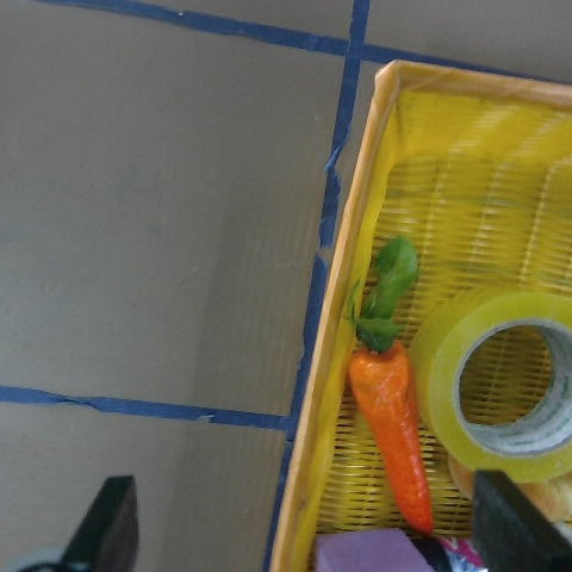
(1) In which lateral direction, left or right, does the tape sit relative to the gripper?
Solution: The lateral correction needed for the tape is to the right.
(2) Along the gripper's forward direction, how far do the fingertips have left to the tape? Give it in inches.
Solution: The remaining forward travel before the fingers are even with the tape is 6.0 inches.
